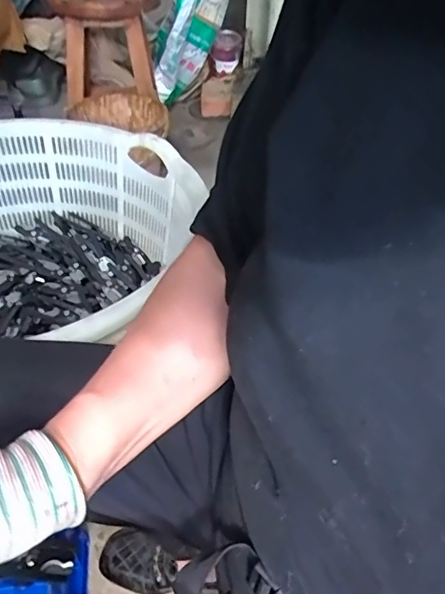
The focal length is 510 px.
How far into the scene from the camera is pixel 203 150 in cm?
167.9

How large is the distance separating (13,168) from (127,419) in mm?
895

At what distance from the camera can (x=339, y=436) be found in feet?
0.58

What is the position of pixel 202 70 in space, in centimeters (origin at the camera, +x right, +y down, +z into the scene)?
(-7.4, -82.3, 188.4)

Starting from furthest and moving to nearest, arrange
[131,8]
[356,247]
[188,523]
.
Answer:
1. [131,8]
2. [188,523]
3. [356,247]

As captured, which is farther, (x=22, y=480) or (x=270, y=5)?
(x=270, y=5)

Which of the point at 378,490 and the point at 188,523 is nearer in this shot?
the point at 378,490

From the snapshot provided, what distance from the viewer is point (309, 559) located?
226 mm

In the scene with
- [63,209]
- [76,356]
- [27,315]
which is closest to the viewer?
[76,356]

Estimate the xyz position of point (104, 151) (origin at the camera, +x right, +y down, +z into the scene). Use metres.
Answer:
(-0.226, -0.278, 0.982)

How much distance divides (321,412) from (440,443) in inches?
1.64

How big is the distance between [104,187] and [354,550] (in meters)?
0.96

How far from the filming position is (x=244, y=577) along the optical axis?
0.31 metres

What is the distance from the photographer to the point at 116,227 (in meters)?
1.05

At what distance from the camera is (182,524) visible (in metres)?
0.42

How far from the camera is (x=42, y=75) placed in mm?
1966

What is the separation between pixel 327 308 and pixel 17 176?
1.00 meters

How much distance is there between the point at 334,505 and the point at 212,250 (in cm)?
20.2

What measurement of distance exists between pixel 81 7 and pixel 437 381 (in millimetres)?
1377

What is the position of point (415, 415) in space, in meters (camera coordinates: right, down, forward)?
(0.064, 0.039, 0.166)

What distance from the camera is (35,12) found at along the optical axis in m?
1.76

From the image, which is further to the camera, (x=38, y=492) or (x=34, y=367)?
(x=34, y=367)

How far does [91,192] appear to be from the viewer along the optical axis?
41.11 inches
